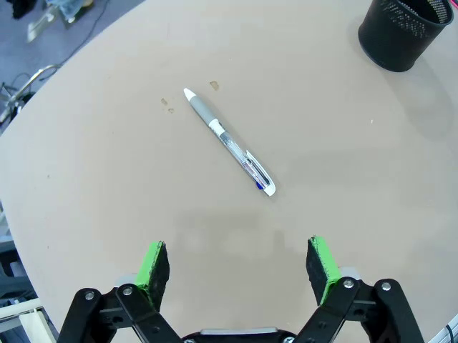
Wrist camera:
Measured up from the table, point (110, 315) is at 6.3in.
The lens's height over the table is 9.7in.
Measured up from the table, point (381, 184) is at 0.0in.
